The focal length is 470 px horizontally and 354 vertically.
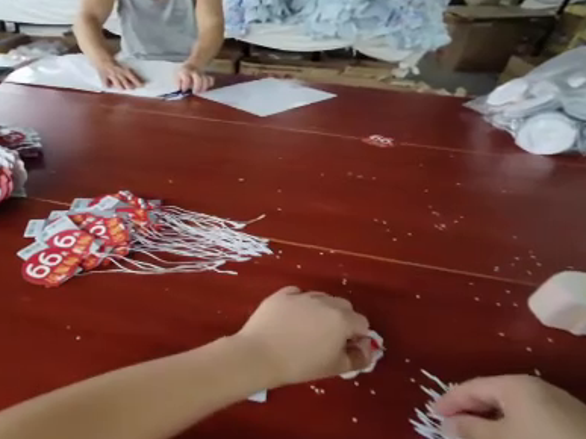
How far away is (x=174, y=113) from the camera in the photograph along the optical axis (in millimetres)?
1085

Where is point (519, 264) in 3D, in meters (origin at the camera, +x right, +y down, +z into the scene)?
(0.296, 0.073, 0.734)

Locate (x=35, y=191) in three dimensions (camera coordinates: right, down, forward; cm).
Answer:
(-41.0, -5.7, 69.6)

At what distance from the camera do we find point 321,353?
416 millimetres

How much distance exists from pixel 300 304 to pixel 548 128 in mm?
913

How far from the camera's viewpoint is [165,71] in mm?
1224

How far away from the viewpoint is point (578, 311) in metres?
0.592

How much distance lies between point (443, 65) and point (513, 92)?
525.8 centimetres

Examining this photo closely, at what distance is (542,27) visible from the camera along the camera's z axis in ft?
17.014

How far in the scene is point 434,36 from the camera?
295.7 cm

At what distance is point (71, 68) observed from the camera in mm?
1164

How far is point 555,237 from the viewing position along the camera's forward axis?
82.3cm

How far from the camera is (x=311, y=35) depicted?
2698 mm

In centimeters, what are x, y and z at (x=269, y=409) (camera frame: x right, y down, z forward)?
(-2.5, 21.9, 45.7)
